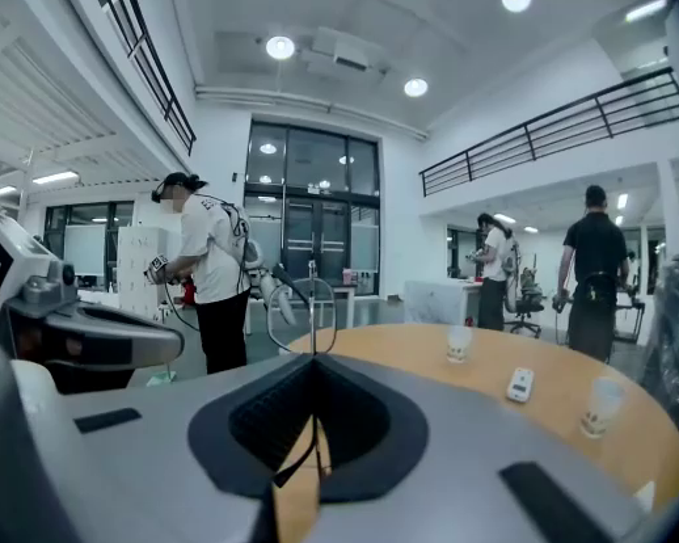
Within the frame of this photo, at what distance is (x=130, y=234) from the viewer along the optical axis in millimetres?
2597

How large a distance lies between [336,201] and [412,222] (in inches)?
79.06

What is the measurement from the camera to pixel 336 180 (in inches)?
180.98

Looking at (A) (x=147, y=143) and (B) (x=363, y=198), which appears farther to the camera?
(B) (x=363, y=198)

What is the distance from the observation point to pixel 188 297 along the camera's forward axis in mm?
3231

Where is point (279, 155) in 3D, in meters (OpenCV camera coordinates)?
(-1.351, -2.739, 4.073)

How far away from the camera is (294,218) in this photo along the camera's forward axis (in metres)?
4.33

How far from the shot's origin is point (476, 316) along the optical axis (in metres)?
2.19

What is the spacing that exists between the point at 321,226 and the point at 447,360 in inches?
169.23

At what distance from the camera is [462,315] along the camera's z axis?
2.02 meters

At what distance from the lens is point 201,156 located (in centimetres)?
329.1

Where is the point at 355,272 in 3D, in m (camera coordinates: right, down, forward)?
(0.409, 0.017, 4.924)

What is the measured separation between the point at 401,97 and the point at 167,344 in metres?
5.75

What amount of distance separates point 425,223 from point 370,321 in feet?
10.72

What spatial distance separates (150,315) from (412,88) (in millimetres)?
7145

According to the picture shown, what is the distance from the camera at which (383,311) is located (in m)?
3.86

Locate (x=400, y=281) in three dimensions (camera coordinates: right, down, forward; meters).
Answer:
(1.524, 0.251, 4.926)

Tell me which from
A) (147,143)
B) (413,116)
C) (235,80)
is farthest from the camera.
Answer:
(413,116)

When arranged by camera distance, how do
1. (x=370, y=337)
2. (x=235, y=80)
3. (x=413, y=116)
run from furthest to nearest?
(x=413, y=116), (x=235, y=80), (x=370, y=337)

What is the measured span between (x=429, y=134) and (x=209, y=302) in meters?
6.12

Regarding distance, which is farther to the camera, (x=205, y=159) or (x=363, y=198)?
(x=363, y=198)

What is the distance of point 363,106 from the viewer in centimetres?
399.8

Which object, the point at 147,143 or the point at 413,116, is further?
the point at 413,116
